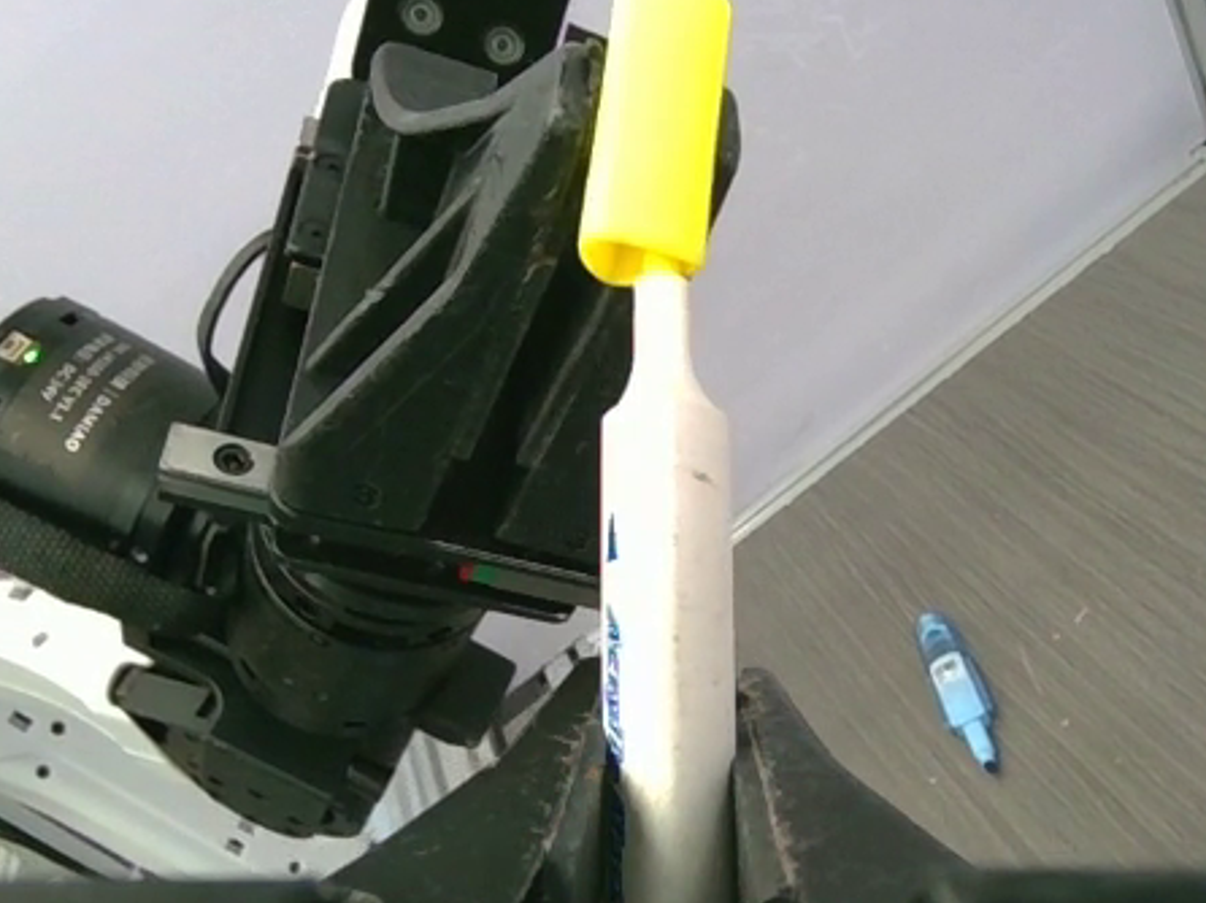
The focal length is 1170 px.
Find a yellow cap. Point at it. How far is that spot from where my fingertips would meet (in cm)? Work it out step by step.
Where the fingertips would meet: pixel (668, 686), depth ≈ 14.9 cm
Yellow cap: pixel (644, 206), depth ≈ 11.8 cm
Ahead = object depth - fingertip depth = 11.8 - 14.9 = -3.1 cm
Right of the fingertips ≈ -0.2 cm
Down from the fingertips ≈ -5.2 cm
Total distance = √(ahead² + right² + down²) = √((-3.1)² + (-0.2)² + (-5.2)²) = 6.1 cm
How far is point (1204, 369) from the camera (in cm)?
69.6
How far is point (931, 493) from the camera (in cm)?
75.6
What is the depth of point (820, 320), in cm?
88.0
